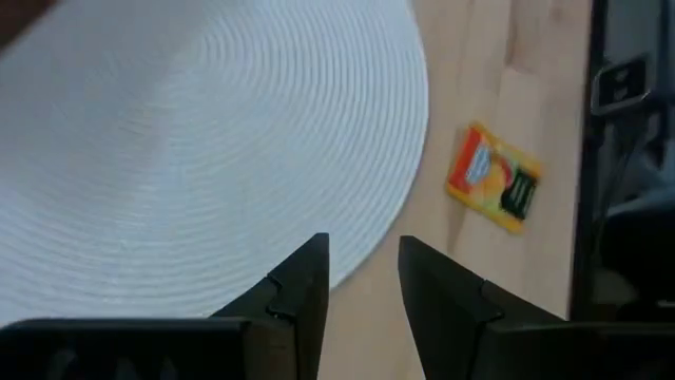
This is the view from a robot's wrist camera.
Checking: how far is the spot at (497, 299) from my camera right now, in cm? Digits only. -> 6.5
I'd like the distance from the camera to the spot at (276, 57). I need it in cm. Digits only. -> 24.7
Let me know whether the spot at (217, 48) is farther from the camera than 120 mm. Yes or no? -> yes
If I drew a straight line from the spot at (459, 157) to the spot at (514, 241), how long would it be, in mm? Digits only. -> 85
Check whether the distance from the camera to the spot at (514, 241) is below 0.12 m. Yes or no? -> no
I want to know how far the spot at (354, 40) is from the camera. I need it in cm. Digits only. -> 27.0
